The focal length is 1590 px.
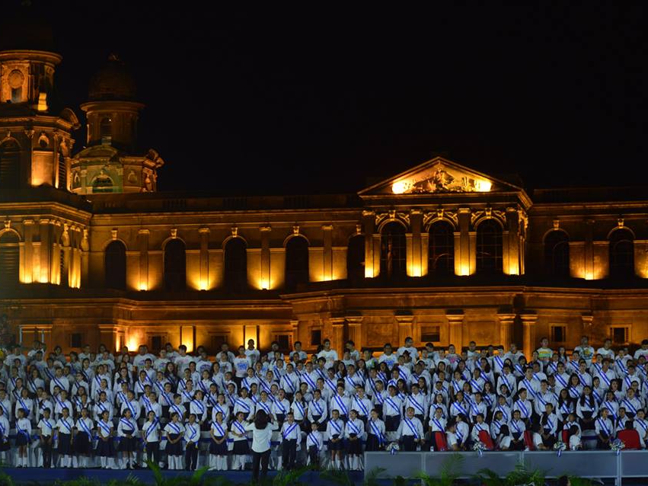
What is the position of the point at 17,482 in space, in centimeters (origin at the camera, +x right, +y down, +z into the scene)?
(-663, 519, 3439)

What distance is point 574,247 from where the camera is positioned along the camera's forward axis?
252ft

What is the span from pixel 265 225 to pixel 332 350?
3280cm

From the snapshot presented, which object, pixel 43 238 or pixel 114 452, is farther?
pixel 43 238

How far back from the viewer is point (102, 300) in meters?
74.3

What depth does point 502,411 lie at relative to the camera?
38949 millimetres

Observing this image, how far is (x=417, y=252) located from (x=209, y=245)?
11613mm

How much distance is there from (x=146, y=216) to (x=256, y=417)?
1723 inches

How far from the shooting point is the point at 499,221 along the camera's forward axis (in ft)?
240

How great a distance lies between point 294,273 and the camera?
257ft

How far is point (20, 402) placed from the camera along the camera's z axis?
1672 inches

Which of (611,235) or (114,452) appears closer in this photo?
(114,452)

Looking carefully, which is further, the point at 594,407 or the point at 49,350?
the point at 49,350

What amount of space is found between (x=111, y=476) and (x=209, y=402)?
3690 mm

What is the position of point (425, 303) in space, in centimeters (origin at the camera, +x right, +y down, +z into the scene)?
(454, 271, 7120)

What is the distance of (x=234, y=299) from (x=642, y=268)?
19633 millimetres

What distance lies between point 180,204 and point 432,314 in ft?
50.9

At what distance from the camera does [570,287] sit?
7178 centimetres

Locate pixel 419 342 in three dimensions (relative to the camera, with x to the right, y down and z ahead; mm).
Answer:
(4246, 4433, 70886)

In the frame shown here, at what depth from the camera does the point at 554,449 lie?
36.0 metres

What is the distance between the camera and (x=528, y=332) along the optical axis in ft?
231
